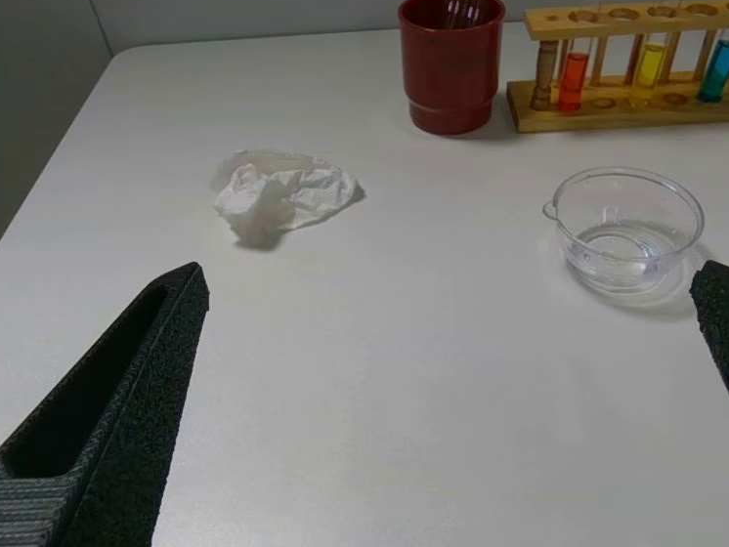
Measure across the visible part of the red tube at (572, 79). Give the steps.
Physical size ≈ 4.4 cm
Edge pixels: (567, 110), (577, 51)
Size in the image = √((577 − 567)² + (110 − 51)²) = 60 px
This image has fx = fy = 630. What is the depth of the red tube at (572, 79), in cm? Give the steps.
Depth = focal length × physical size ÷ size in the image = 630 × 4.4 ÷ 60 = 46.2 cm
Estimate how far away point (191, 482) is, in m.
0.311
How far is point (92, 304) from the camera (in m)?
0.401
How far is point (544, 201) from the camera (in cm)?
44.3
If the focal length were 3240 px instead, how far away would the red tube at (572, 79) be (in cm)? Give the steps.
Depth = focal length × physical size ÷ size in the image = 3240 × 4.4 ÷ 60 = 237.6 cm
